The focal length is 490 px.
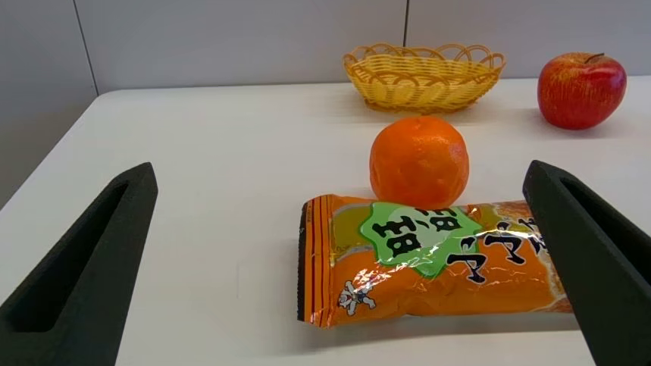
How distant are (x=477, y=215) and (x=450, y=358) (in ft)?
0.299

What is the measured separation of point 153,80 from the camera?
640 mm

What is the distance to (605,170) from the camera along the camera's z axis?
460 mm

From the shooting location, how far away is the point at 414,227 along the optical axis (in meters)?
0.300

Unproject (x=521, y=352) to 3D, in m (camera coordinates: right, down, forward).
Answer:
(0.112, 0.098, 0.280)

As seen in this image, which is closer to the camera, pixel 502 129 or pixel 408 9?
pixel 502 129

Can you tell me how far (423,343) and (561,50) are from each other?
52.8 cm

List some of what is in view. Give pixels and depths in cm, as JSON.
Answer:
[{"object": "orange", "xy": [417, 160], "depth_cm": 35.1}, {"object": "bag", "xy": [433, 262], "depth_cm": 28.3}]

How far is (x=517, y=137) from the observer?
51.7 cm

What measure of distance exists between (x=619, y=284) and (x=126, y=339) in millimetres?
274

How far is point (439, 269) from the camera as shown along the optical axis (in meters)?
0.281

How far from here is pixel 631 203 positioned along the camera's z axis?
1.352 feet

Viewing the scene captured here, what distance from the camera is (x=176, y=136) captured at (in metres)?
0.523

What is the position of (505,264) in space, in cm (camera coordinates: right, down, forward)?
(10.3, 4.7, 28.3)

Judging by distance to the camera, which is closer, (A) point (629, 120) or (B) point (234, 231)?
(B) point (234, 231)

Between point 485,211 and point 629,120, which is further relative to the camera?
point 629,120

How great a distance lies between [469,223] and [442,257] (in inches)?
1.36

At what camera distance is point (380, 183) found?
373 mm
